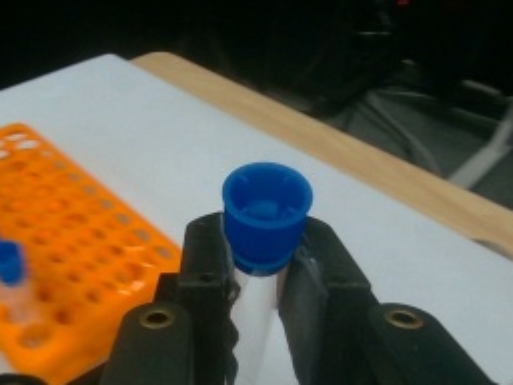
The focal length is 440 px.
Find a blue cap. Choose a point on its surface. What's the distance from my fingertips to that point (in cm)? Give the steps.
Where the fingertips would meet: pixel (246, 253), depth: about 11.2 cm
Blue cap: pixel (7, 257), depth: about 20.2 cm
Ahead = object depth - fingertip depth = 20.2 - 11.2 = 9.0 cm
Right of the fingertips: about -10.4 cm
Down from the fingertips: about 0.7 cm
Straight-line distance = sqrt(ahead^2 + right^2 + down^2) = sqrt(9.0^2 + (-10.4)^2 + 0.7^2) = 13.8 cm
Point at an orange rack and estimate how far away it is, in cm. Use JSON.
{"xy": [99, 253], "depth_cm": 29.6}
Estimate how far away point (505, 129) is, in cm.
147.1
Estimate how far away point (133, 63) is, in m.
0.663
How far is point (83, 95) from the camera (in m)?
0.551
